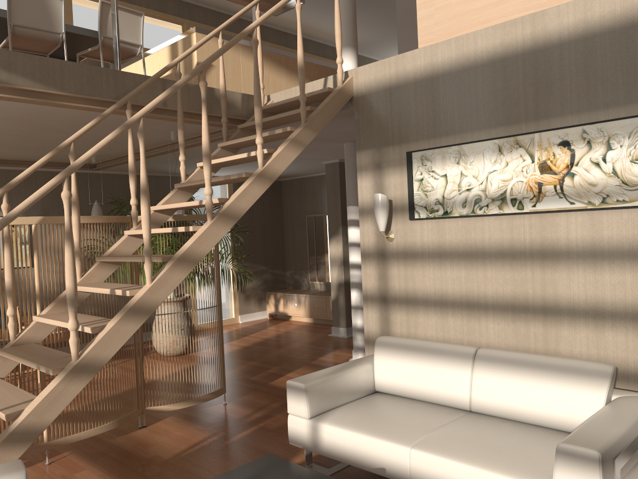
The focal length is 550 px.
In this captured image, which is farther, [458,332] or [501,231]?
[458,332]

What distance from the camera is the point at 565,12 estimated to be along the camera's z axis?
317cm

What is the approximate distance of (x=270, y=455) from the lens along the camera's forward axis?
2.89 m

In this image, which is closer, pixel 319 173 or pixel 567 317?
pixel 567 317

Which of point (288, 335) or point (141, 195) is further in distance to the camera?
point (288, 335)

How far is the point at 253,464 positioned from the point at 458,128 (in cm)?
242

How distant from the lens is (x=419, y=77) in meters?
3.87

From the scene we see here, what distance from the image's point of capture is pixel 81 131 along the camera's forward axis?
12.2 feet

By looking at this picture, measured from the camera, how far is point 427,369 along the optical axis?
336 centimetres

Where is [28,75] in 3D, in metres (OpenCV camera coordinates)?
(-1.89, -1.07, 3.60)

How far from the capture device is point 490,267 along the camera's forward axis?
11.7ft

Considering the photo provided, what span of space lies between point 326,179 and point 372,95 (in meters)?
3.47

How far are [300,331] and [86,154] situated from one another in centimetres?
564

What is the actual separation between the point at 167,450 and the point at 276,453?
780 millimetres

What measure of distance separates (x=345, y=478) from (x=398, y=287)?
1396 millimetres

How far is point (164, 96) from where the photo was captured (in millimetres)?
3120

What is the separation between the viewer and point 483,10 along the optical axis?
3723 mm

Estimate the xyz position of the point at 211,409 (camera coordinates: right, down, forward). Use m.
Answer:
(-0.91, 1.43, 4.65)

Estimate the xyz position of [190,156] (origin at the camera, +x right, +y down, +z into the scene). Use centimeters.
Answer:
(-151, -98, 648)

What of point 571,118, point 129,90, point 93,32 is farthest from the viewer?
point 93,32

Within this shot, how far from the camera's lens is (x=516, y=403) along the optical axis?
9.69 ft

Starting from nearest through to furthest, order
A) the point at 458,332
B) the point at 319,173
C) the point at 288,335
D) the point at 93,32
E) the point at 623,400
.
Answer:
1. the point at 623,400
2. the point at 458,332
3. the point at 93,32
4. the point at 288,335
5. the point at 319,173

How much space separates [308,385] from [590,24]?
8.50 feet
